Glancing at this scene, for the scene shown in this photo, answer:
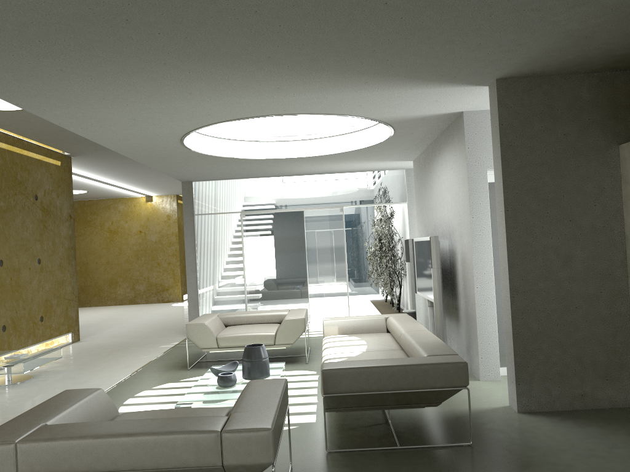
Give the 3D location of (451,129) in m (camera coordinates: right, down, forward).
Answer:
(1.50, -1.17, 5.99)

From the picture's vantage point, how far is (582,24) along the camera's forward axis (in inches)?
133

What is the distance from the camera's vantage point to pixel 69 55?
134 inches

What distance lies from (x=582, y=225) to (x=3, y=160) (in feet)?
24.3

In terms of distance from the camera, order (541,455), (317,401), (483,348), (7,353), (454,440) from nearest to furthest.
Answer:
(541,455) → (454,440) → (317,401) → (483,348) → (7,353)

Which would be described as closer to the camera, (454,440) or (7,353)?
(454,440)

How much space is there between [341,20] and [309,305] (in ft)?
22.1

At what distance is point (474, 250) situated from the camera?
5442 millimetres

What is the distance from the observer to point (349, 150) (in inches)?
289

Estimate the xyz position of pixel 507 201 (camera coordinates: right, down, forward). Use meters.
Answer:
(1.56, -0.28, 4.41)

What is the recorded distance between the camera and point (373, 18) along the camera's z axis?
311cm

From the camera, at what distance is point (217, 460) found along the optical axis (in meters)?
2.57

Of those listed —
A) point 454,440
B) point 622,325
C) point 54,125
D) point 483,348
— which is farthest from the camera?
point 54,125

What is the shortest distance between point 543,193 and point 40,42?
3.74 metres

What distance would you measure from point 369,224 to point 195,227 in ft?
23.2

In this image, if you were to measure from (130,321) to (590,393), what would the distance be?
1026 centimetres

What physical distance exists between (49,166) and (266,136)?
4.04 metres

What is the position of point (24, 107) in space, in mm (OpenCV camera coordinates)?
(-2386, -1055, 4488)

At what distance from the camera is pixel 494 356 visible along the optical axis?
5.42 metres

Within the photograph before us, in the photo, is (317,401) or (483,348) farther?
(483,348)

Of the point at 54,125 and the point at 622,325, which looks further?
the point at 54,125

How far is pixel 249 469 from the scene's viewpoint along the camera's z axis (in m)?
2.60

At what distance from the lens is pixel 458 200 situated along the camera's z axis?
5.89 m
